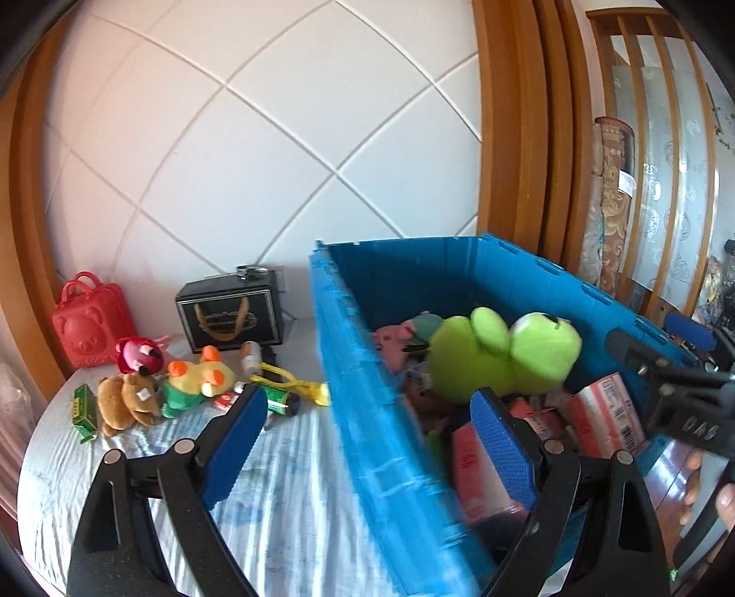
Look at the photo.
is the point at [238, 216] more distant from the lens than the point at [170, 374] Yes
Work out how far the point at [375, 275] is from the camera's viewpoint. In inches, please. 22.5 in
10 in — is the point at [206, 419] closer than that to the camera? No
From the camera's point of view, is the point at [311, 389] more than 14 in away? Yes
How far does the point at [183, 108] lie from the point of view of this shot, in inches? 18.8 in
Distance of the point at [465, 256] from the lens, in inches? 24.0 in
